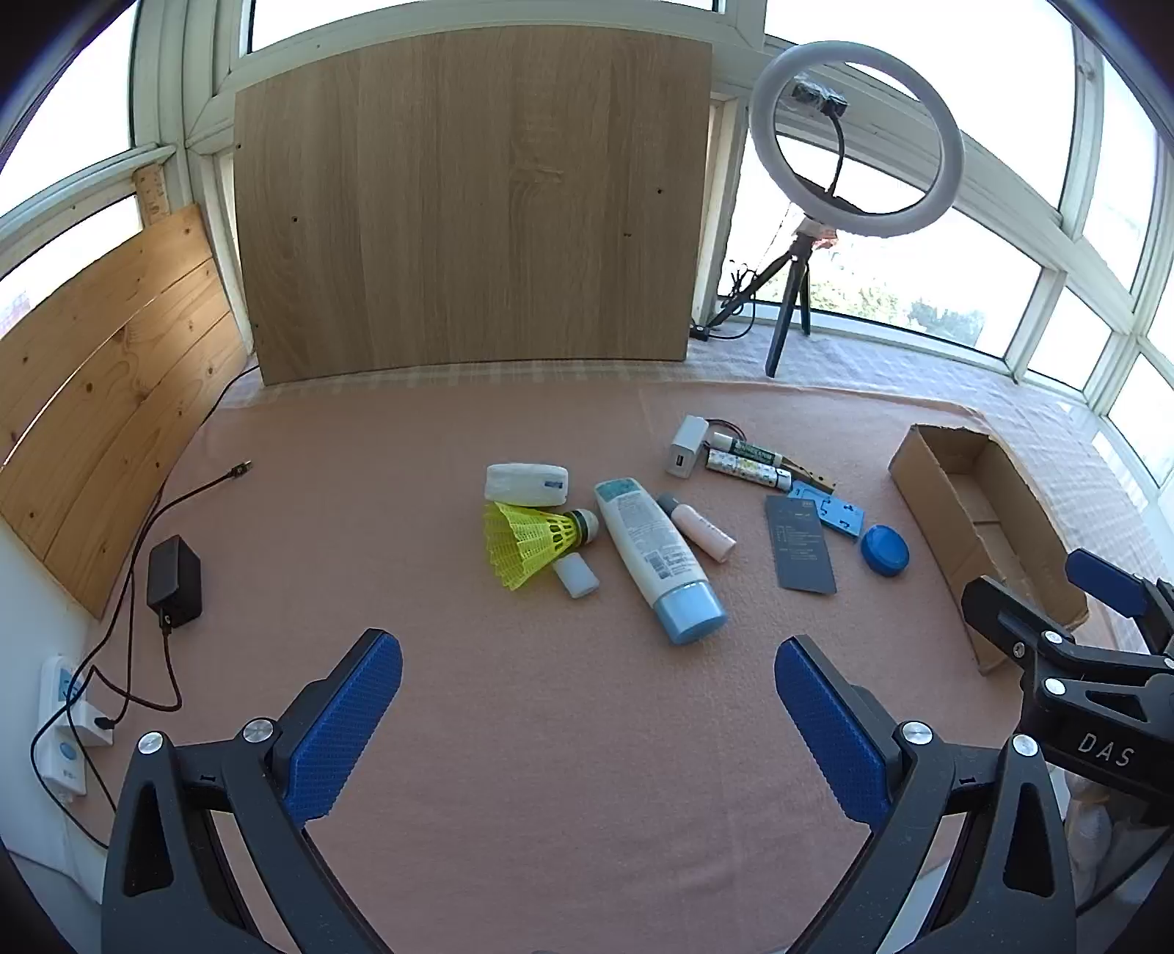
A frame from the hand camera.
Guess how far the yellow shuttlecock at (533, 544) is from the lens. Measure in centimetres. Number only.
29.1
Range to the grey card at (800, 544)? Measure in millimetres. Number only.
349
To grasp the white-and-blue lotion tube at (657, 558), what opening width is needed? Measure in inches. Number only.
1.8
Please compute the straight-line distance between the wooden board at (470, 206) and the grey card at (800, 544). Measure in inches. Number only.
18.4
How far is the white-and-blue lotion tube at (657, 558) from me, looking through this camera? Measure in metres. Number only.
0.304
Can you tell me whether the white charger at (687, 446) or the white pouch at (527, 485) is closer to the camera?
white pouch
